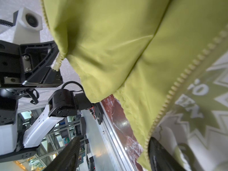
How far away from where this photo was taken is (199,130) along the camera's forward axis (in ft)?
0.266

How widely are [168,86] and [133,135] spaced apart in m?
0.123

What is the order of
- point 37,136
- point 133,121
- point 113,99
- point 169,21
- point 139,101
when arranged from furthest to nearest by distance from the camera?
point 37,136 > point 113,99 > point 133,121 > point 139,101 > point 169,21

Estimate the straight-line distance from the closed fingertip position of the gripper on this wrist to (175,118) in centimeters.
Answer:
6.7

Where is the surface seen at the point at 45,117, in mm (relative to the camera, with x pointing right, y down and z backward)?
(-222, 97, -306)

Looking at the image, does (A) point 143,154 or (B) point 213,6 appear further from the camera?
(A) point 143,154

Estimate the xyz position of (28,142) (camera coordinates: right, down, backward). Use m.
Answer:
(-0.303, 0.190, -0.333)

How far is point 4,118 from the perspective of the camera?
221mm

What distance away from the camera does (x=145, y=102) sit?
13.4 cm

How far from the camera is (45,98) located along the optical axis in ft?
2.147

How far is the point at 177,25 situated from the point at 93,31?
7.8cm

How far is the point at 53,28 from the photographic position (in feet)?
0.293

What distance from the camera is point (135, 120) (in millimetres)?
164

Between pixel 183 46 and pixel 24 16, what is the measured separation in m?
0.260

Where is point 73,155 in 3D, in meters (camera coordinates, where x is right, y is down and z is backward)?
(-0.033, 0.053, -0.076)

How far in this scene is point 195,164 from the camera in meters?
0.083

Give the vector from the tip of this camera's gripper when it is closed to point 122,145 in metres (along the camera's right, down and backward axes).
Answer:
(0.022, 0.085, -0.138)

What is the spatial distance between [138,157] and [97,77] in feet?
0.521

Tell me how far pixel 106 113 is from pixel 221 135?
0.820 ft

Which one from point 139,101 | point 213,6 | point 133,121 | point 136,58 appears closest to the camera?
point 213,6

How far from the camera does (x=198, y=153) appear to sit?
8.1 cm

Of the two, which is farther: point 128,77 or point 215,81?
point 128,77

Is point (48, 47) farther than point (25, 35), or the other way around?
point (25, 35)

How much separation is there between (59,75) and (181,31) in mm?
225

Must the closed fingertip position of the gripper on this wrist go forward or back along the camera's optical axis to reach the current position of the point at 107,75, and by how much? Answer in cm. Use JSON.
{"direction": "forward", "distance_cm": 5.3}

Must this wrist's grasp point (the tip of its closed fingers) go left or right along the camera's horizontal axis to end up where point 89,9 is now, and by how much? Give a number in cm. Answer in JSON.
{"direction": "left", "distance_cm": 2.0}

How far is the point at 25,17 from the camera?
0.583 ft
